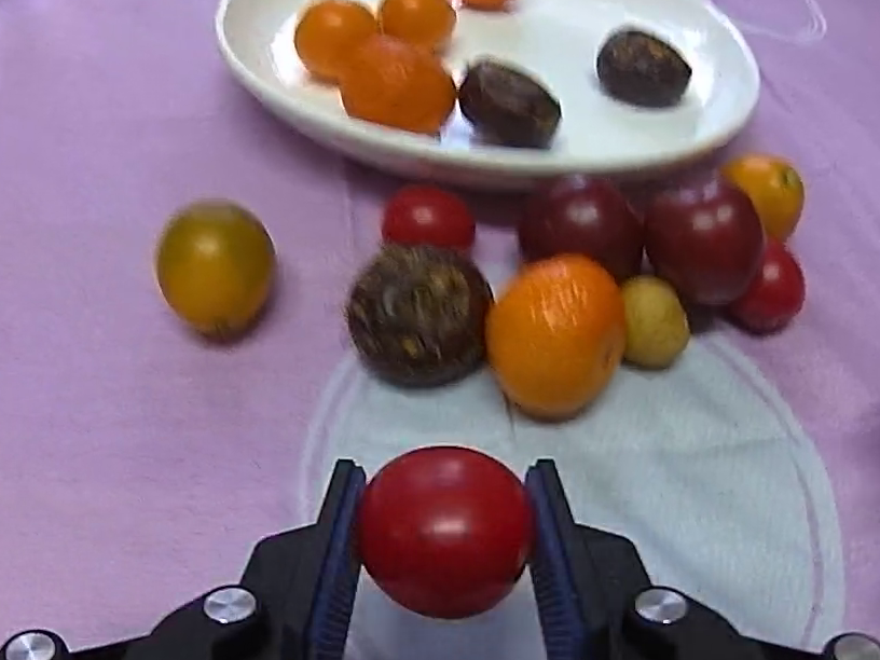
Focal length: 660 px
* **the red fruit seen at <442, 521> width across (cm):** 2.9
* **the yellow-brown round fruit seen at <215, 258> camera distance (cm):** 18.3
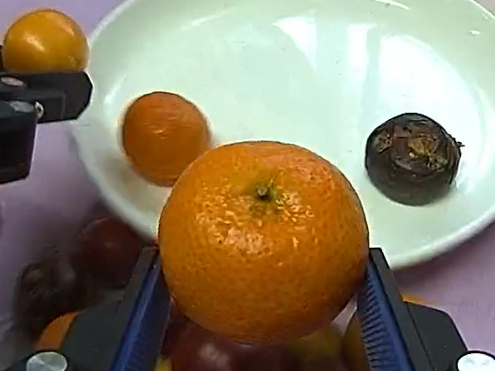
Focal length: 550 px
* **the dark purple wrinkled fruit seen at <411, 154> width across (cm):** 4.5
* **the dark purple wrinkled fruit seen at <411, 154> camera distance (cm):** 24.4
